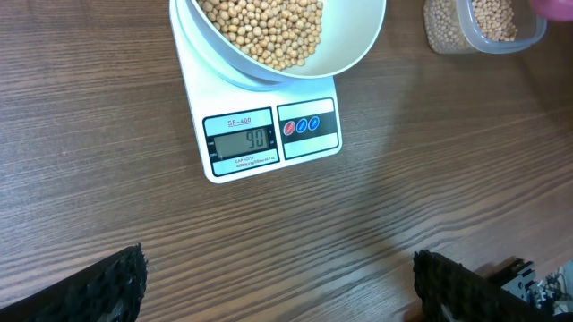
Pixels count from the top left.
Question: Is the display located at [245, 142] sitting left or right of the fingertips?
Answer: The answer is left.

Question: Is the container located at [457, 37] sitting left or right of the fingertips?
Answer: The answer is right.

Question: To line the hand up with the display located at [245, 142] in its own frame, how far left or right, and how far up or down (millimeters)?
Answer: The alignment correction needed for the display located at [245, 142] in the tool frame is 39 millimeters left and 33 millimeters down.

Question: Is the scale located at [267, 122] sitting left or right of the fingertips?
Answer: The answer is left.

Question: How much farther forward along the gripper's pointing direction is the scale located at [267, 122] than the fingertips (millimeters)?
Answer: 200 millimeters in the pointing direction.

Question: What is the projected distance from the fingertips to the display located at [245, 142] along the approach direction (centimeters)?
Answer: The display located at [245, 142]: 18.4 centimeters.

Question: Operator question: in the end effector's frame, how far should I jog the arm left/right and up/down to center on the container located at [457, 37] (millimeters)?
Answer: The gripper should go 209 millimeters right and 54 millimeters up.

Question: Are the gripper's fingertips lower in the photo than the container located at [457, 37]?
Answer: Yes.

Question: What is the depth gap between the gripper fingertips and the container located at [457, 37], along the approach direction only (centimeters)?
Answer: Estimated 31.7 centimeters.

